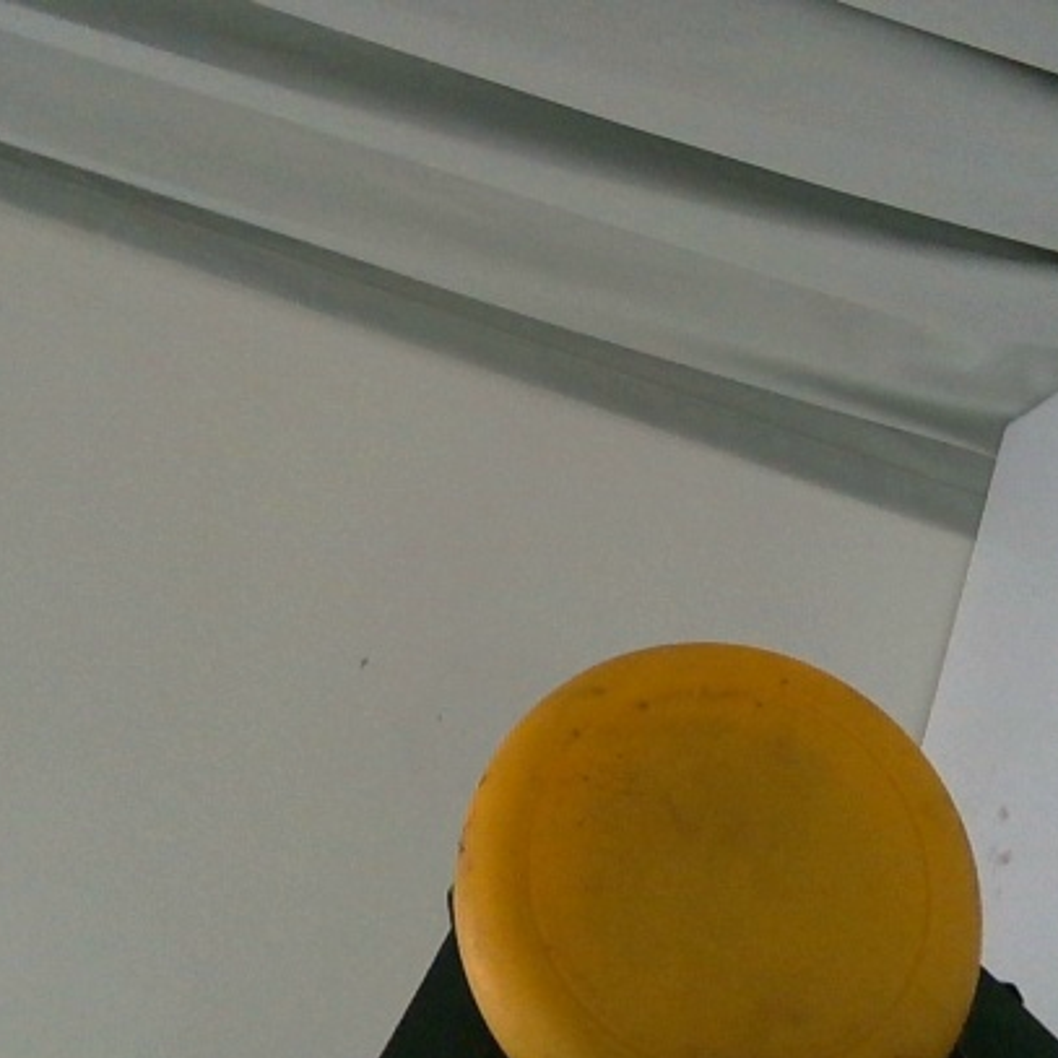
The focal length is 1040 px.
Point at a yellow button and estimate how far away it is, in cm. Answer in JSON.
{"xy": [716, 885], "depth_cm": 6.8}
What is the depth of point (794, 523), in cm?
80.5
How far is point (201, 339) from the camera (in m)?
0.788
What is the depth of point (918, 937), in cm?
6.7
